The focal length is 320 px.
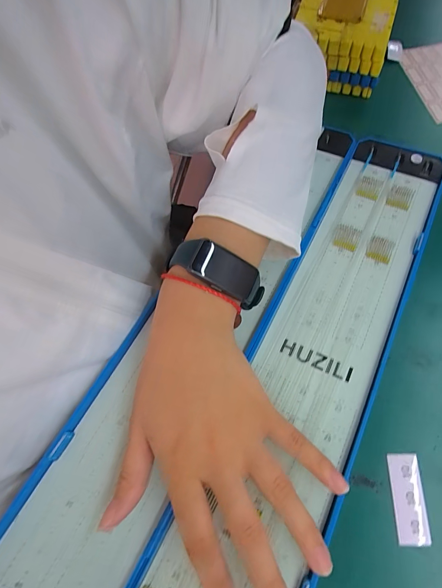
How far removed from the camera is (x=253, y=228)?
0.207m

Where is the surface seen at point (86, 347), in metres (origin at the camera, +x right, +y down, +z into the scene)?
(-0.087, 0.036, 0.231)

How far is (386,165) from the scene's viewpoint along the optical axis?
279mm

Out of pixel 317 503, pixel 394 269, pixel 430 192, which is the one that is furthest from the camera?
pixel 430 192

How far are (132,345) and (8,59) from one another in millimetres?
175

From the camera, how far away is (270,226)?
0.211 metres

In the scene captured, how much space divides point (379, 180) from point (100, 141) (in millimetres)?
228

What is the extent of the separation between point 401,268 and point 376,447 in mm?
134

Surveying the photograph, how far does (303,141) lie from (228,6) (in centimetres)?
9.3

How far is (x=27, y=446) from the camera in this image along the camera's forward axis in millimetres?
236

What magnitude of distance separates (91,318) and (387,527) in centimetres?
22.4

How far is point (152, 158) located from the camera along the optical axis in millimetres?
256

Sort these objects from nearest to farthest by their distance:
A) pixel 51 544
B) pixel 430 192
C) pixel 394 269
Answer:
1. pixel 51 544
2. pixel 394 269
3. pixel 430 192

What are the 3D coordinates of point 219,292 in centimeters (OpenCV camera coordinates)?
(0.2, -0.1, 19.7)

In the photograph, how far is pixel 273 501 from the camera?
16.8cm

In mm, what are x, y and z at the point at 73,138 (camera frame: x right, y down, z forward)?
(-88, -97, 214)

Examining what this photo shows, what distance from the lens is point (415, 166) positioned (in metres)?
0.272

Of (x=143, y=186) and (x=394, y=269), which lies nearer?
(x=394, y=269)

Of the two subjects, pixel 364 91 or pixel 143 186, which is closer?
pixel 143 186

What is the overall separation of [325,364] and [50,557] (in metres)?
0.202

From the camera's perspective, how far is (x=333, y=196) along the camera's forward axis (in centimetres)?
27.2

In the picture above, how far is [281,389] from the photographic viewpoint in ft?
0.707

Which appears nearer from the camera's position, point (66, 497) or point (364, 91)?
point (66, 497)
